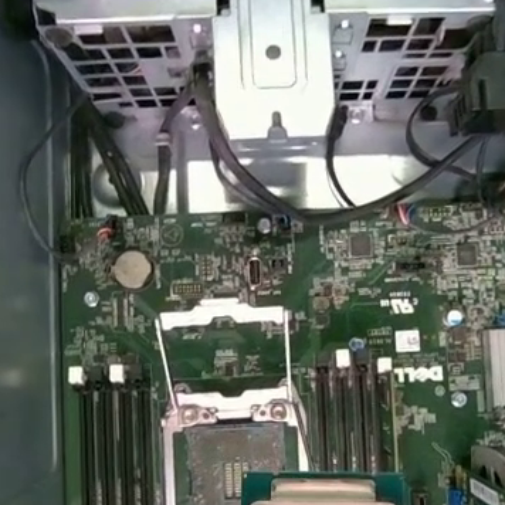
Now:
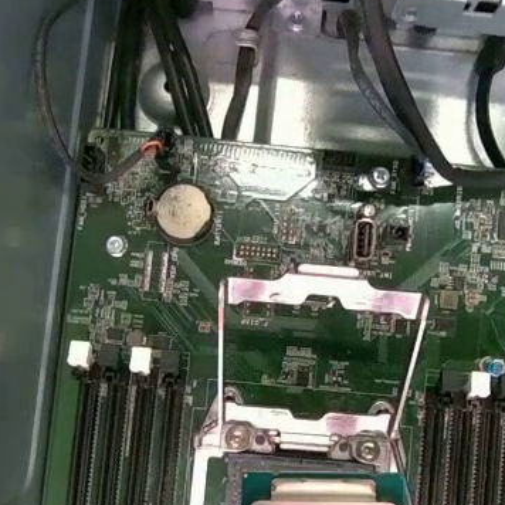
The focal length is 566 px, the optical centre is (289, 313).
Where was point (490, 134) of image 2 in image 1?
[337, 183]
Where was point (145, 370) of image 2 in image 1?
[121, 380]
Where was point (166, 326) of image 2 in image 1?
[132, 348]
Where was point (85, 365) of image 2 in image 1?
[81, 382]
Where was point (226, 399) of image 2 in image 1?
[178, 391]
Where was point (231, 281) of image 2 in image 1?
[162, 315]
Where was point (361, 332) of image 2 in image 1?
[264, 333]
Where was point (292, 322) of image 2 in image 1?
[218, 334]
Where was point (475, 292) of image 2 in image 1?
[341, 295]
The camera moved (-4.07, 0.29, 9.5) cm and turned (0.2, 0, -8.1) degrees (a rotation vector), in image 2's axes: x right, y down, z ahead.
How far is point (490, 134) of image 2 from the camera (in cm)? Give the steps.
Same point in image 1: (337, 183)
Lens distortion: small
Without the rotation = (337, 183) rotated by (-0.2, 0, 8.1) degrees = (355, 193)
Disparity in x = 355 - 490 = -135 px
Pixels from centre = 355 - 289 = 66 px
Depth = (focal length × move right - pixels from centre × move ahead) / disparity = (566 × (-4.07) - 66 × 9.5) / (-135) = (-2303.62 - 627) / (-135) = -2930.62 / (-135) = 21.7 cm
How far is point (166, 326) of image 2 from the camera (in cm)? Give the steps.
Same point in image 1: (132, 348)
Lens distortion: small
Without the rotation = (132, 348) rotated by (-0.2, 0, 8.1) degrees = (128, 328)
Disparity in x = 128 - 166 = -38 px
Pixels from centre = 128 - 289 = -161 px
Depth = (focal length × move right - pixels from centre × move ahead) / disparity = (566 × (-4.07) - (-161) × 9.5) / (-38) = (-2303.62 - (-1529.5)) / (-38) = -774.12 / (-38) = 20.4 cm
